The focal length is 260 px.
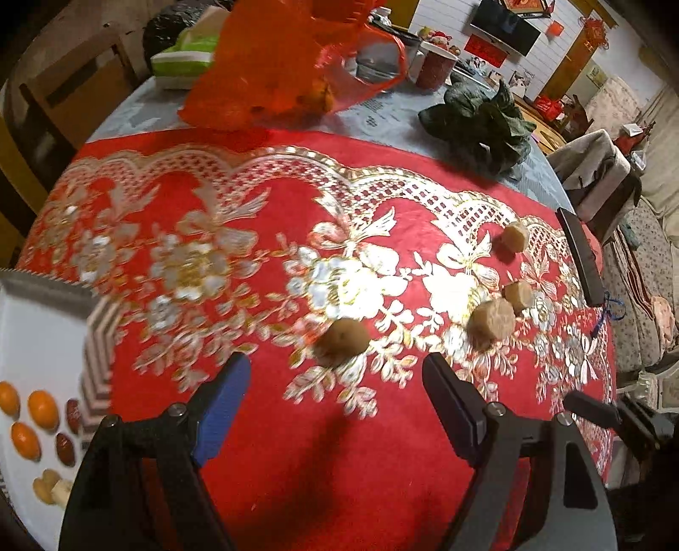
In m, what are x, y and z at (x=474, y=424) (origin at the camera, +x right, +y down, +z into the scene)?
(0.044, 0.045, 0.067)

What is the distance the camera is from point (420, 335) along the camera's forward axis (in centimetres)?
17.5

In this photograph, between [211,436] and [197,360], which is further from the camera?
[197,360]

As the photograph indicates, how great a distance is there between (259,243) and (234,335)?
0.222 ft

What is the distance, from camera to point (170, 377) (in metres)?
0.134

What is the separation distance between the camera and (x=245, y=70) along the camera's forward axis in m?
0.162

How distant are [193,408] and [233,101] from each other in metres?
0.254

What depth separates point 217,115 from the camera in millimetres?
201

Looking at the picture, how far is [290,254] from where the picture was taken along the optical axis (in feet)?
0.592

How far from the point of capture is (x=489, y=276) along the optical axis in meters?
0.208

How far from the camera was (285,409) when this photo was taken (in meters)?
0.142

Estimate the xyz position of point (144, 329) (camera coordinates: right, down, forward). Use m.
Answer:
(-0.132, 0.030, 0.141)

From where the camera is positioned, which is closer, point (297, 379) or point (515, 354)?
point (297, 379)

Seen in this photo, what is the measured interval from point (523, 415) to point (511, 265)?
0.476 feet

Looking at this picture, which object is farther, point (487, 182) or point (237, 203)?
point (487, 182)

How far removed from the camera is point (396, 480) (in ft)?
0.439

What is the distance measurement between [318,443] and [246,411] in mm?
48
